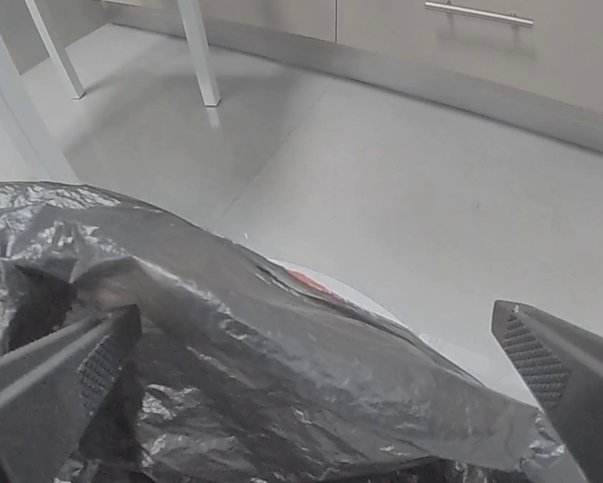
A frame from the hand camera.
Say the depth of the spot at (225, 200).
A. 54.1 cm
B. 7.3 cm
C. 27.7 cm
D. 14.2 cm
A
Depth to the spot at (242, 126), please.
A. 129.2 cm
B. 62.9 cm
B
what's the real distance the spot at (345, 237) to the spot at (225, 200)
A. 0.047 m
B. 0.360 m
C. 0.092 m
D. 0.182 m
D
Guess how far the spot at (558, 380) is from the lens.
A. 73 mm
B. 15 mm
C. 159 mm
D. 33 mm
A
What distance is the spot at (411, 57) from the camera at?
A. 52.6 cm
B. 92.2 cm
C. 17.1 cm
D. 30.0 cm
A
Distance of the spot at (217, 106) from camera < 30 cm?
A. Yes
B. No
B
